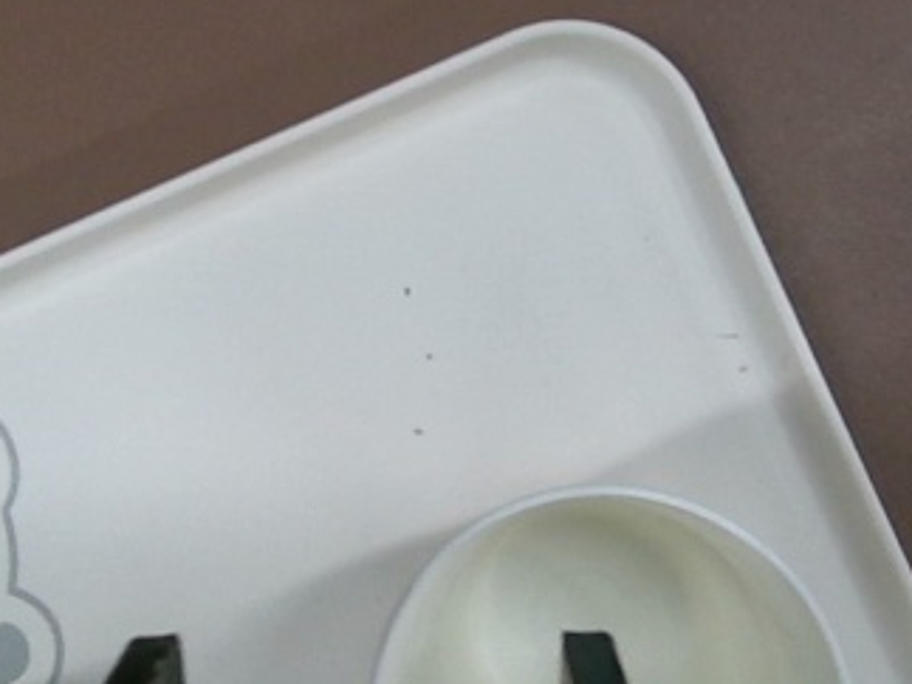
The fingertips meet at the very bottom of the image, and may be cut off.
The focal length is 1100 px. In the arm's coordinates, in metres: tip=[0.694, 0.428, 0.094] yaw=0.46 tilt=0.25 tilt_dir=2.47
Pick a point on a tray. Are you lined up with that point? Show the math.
Tray: at (204, 414)
Going straight down, the gripper lands at: (433, 584)
Gap right in the image ≈ -0.056 m
Gap up in the image ≈ 0.040 m
Image right, in the arm's axes = (cos(yaw), sin(yaw)) = (cos(0.46), sin(0.46)) = (0.896, 0.444)
Image up, in the arm's axes = (-sin(yaw), cos(yaw)) = (-0.444, 0.896)
Move = gap right × image right + gap up × image up = -0.056 × (0.896, 0.444) + 0.040 × (-0.444, 0.896) = (-0.068, 0.011) m
Target = tip + move = (0.694, 0.428) + (-0.068, 0.011) = (0.626, 0.439) m
Length of the move = √((-0.068)² + 0.011²) = 0.069 m
Lined up (within 0.02 m)? 0.069 ≥ 0.02, so no
